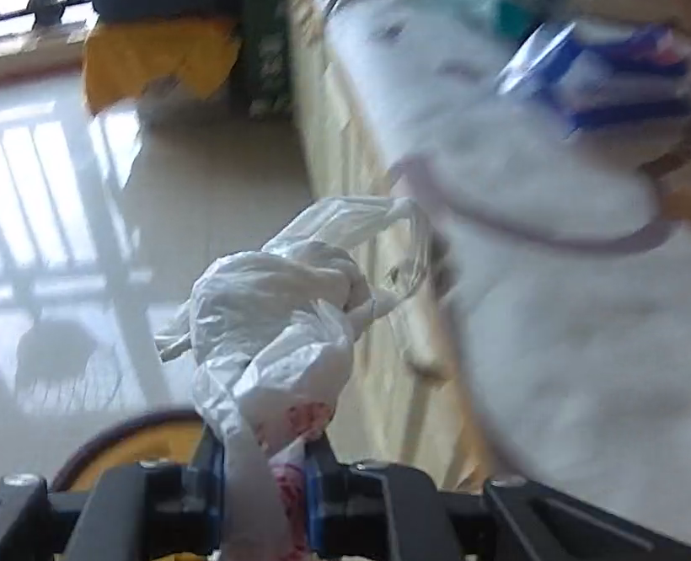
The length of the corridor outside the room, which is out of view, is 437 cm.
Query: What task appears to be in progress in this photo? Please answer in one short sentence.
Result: The gripper appears to be holding and moving a crumpled white plastic bag.
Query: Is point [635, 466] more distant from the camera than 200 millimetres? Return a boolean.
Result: False
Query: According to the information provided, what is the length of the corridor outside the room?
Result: It is 437 cm.
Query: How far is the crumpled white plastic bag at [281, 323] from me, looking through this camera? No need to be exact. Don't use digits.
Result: One hundred forty-six millimetres.
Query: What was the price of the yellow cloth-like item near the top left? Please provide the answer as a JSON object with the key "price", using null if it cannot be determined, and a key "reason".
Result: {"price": null, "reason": "The price cannot be determined from the photo."}
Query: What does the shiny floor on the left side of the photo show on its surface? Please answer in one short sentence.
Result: The floor shows bright reflections of a barred window.
